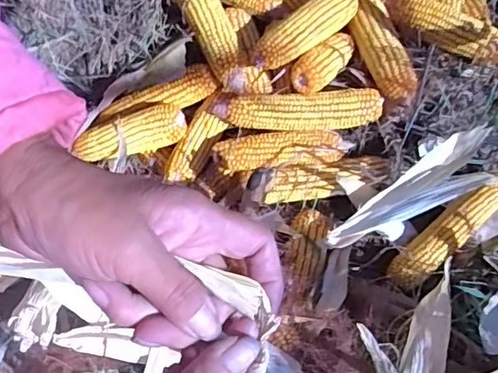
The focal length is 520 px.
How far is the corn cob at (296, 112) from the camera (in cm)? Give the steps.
Edges: (211, 113), (383, 103)
Actual size ≈ 22.8 cm
Size in the image = √((383 - 211)² + (113 - 103)²) = 172 px
Distance from the camera = focal length · actual size / size in the image = 520 · 22.8 / 172 = 68.9 cm
